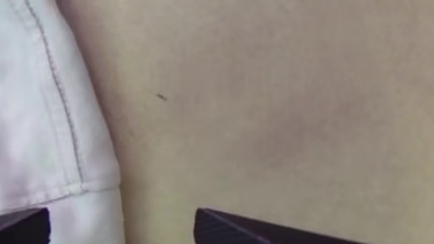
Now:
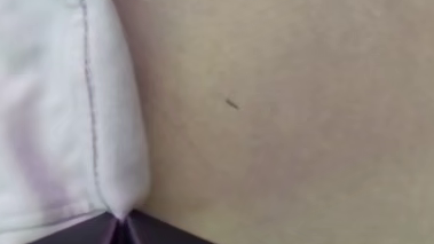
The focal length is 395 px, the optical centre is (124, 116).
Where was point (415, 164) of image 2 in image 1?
[341, 139]
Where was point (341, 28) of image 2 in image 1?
[256, 23]
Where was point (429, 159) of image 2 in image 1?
[356, 134]
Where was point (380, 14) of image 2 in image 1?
[293, 7]
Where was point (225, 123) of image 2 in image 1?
[157, 113]
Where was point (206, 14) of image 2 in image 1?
[135, 23]
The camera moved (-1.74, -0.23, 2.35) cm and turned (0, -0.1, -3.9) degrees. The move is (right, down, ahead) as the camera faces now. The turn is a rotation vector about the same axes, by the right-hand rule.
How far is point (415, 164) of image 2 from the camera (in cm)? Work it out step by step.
Same point in image 1: (341, 139)
Lens distortion: too large to triangulate
Depth by eye ≈ 10.1 cm
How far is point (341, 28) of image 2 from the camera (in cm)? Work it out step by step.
Same point in image 1: (256, 23)
Lens distortion: too large to triangulate
Depth by eye ≈ 10.1 cm
